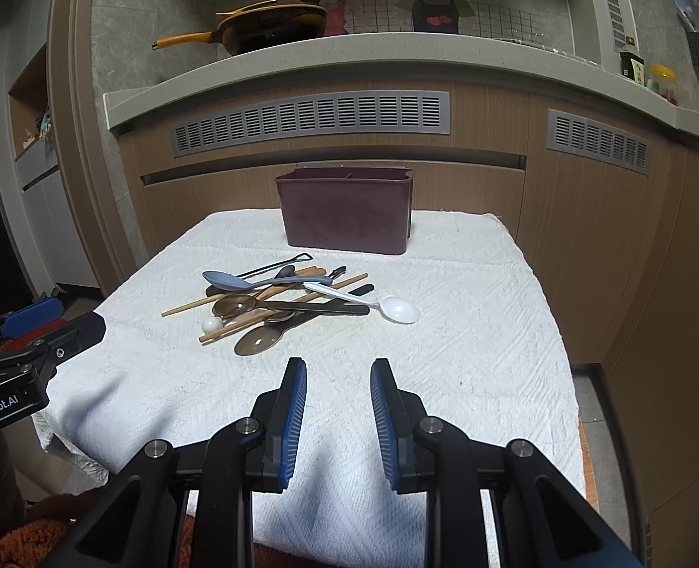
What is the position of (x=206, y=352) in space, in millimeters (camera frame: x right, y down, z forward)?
(-139, 67, 271)

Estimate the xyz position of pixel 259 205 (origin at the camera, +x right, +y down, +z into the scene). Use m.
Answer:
(-0.192, -0.170, 0.624)

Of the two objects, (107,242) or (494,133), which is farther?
(107,242)

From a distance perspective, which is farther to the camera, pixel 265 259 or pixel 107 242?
pixel 107 242

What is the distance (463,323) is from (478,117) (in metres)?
0.390

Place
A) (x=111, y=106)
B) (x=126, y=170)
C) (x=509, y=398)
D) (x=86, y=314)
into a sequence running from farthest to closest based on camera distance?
(x=126, y=170), (x=111, y=106), (x=509, y=398), (x=86, y=314)

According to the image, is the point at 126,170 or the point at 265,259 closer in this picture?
the point at 265,259

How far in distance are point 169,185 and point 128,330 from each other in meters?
0.477

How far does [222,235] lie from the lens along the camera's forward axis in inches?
20.24

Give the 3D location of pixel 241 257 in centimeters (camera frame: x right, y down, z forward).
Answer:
(-16.1, -4.1, 43.7)

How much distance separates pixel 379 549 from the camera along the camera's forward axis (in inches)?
4.91

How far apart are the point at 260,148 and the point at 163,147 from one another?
26.8 centimetres

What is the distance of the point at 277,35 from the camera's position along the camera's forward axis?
1.872 ft

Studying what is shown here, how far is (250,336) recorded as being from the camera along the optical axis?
28.8cm

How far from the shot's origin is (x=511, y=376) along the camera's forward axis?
8.88 inches

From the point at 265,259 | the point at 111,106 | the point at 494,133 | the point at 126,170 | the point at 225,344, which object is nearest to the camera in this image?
the point at 225,344

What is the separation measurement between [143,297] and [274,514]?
0.347 metres

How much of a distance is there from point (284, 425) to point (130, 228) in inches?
33.68

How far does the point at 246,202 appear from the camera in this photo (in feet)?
2.051

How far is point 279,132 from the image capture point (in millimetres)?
531

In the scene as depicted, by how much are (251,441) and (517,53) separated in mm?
600

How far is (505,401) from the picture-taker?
0.205m

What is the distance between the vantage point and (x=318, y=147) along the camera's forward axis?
54.1cm
